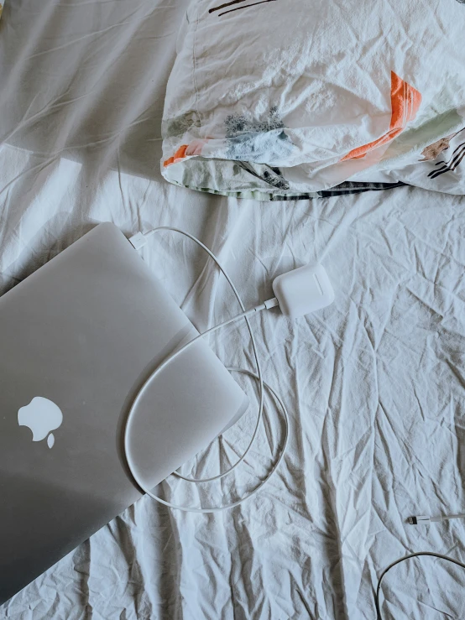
Q1. the apple logo how wide
Give it in millimeters.
A1. Approximately 42 mm.

Q2. distance from camera to the apple logo? Give it in millimeters.
A2. 675 mm.

